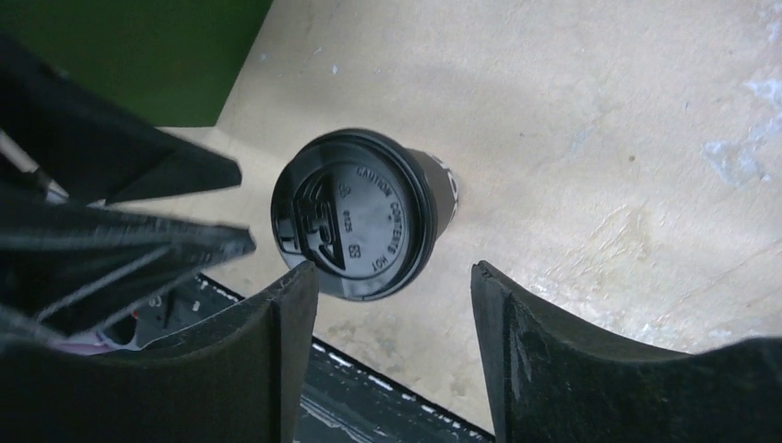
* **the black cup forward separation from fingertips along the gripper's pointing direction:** 5 cm
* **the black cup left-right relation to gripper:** left
